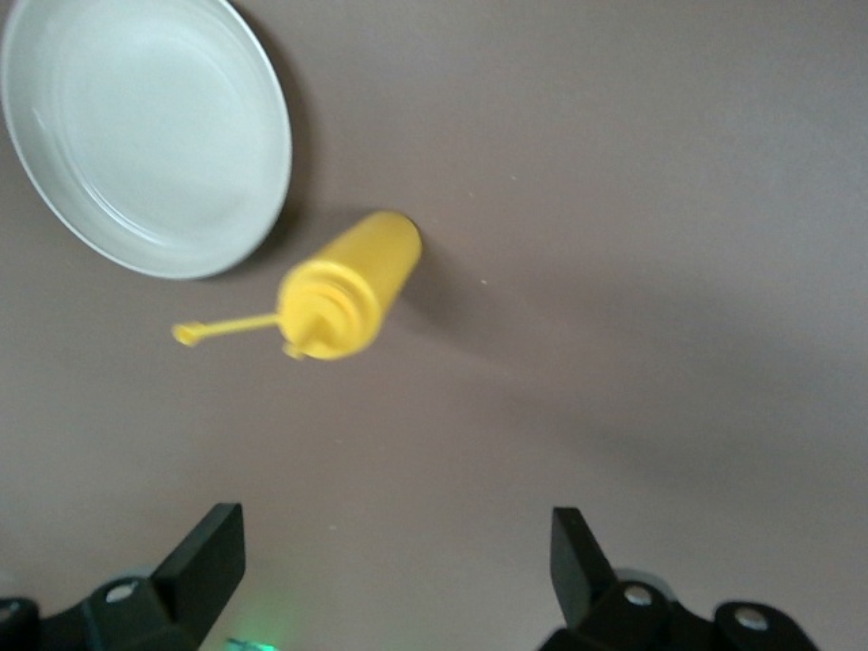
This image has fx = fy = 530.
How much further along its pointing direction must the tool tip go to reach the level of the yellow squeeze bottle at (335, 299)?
7 centimeters.
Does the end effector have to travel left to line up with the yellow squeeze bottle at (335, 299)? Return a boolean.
True
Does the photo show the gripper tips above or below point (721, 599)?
Above.
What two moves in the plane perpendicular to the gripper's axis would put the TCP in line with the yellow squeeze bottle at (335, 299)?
Left 3 centimeters, then up 6 centimeters.
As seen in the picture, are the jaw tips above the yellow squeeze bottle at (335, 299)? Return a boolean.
False.
